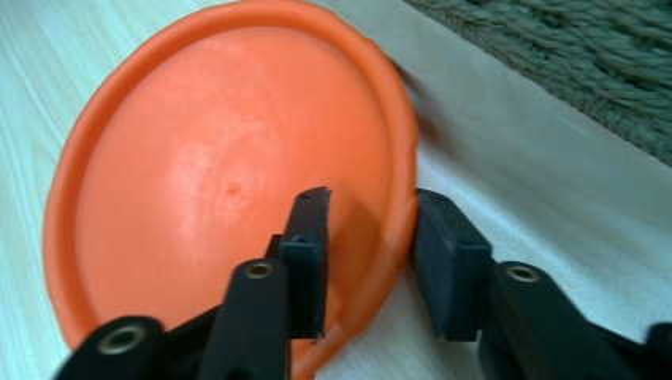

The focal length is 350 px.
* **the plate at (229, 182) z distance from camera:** 5 inches.
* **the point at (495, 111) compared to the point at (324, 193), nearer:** The point at (324, 193).
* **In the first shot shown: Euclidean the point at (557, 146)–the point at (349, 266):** 3 inches.
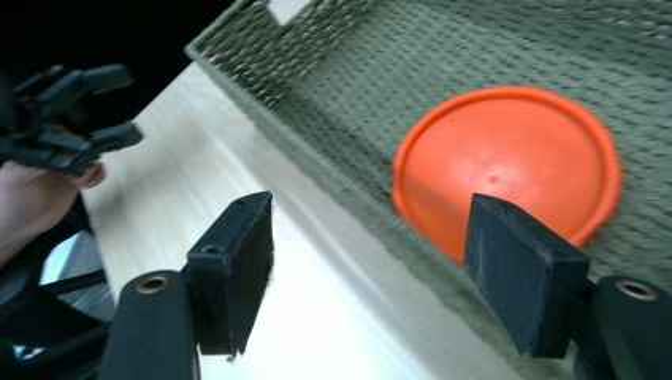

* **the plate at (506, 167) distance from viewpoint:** 10 inches.
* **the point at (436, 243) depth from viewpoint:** 10 inches.
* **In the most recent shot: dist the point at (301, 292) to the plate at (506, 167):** 8 inches.
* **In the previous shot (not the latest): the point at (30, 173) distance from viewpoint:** 7 inches.
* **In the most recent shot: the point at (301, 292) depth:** 12 inches.
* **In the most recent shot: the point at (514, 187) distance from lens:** 10 inches.
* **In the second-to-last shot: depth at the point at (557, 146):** 4 inches.
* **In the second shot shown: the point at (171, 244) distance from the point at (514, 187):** 14 inches.
